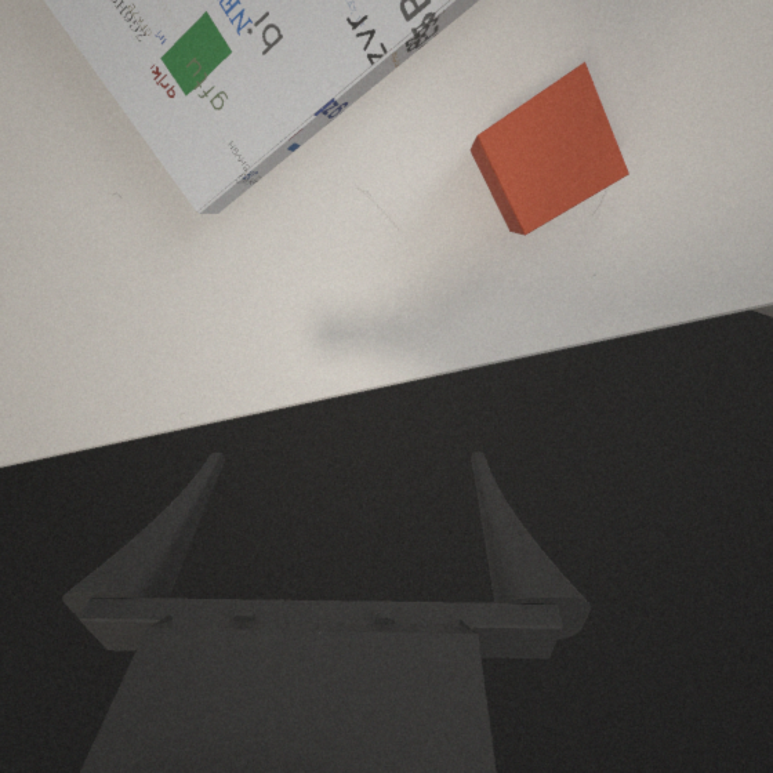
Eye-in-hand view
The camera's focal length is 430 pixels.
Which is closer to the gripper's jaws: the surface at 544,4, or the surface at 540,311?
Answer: surface at 540,311
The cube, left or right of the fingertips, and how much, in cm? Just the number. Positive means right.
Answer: 7.1
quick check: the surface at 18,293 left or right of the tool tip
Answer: left
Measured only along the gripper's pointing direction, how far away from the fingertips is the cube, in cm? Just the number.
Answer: 5.7
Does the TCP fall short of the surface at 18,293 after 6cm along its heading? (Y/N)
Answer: Y.
